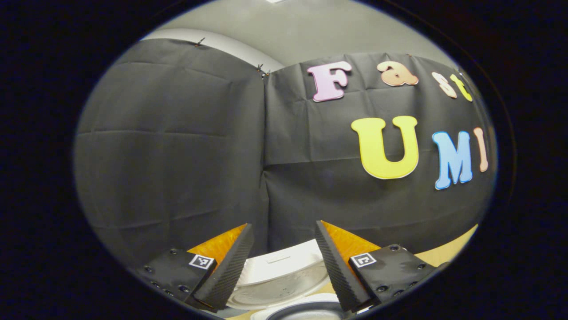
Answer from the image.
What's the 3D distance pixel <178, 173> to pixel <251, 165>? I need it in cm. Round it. 41 centimeters
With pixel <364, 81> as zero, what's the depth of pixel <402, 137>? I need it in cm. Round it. -12 centimeters
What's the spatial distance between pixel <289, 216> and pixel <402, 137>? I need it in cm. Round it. 76 centimeters
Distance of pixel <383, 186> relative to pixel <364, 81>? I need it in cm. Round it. 67 centimeters
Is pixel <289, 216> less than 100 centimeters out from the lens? yep
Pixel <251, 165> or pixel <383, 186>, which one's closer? pixel <383, 186>
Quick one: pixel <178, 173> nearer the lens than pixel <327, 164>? yep
